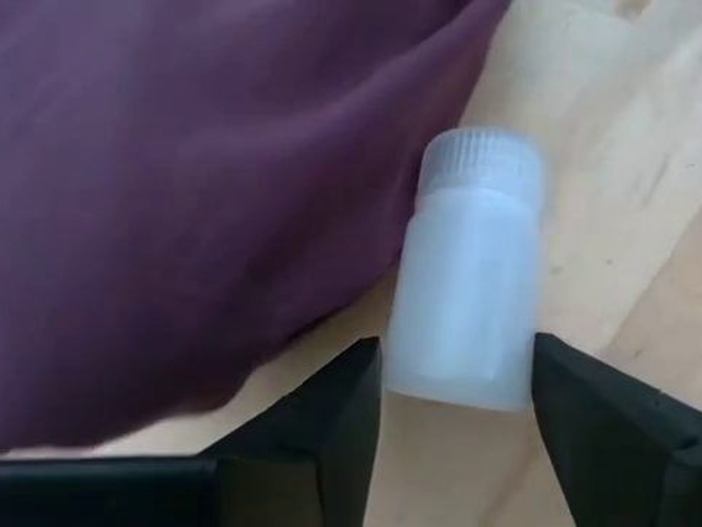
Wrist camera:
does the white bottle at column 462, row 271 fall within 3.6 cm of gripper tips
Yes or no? yes
